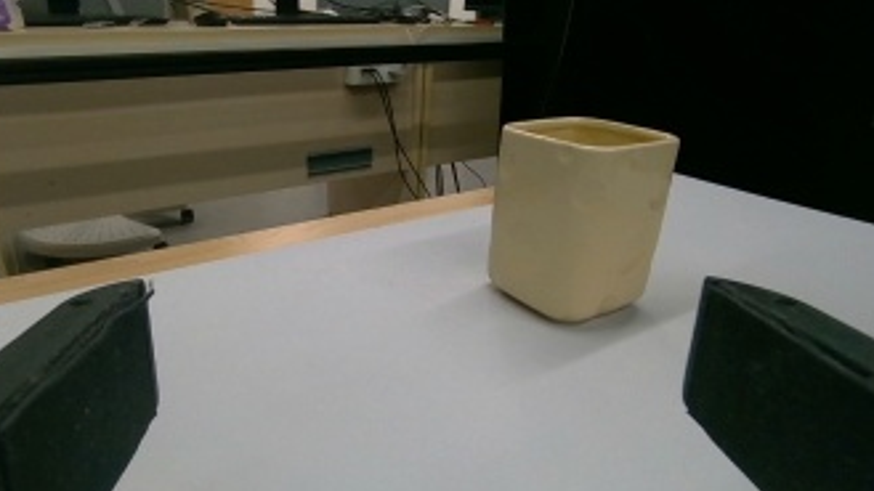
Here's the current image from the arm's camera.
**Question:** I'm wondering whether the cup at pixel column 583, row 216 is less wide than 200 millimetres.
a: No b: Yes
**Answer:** b: Yes

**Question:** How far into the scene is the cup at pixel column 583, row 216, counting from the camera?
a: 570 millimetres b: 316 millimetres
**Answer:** b: 316 millimetres

